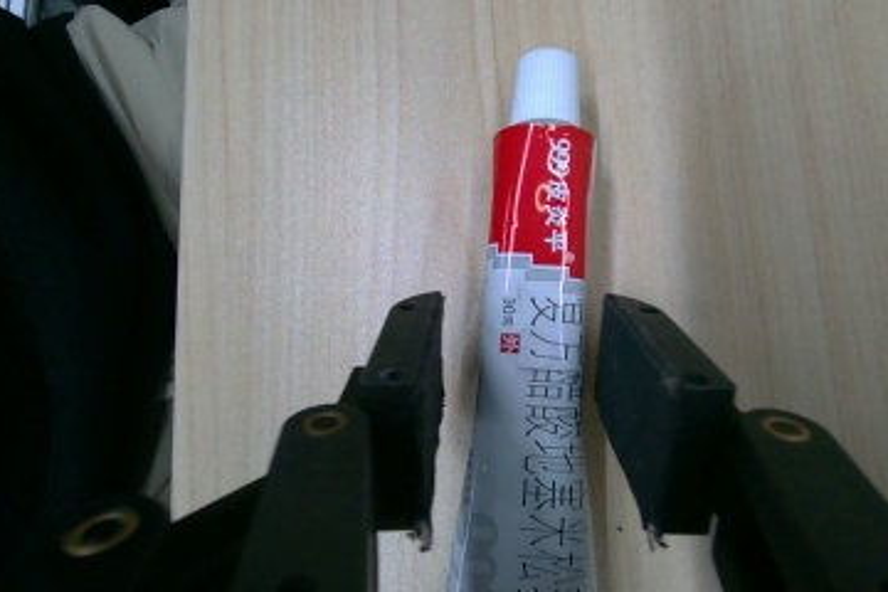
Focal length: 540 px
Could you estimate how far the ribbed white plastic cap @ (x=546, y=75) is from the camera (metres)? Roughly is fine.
0.11 metres

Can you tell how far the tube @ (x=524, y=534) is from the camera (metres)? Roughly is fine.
0.10 metres

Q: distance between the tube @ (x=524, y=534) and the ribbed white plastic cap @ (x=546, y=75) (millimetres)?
93 millimetres

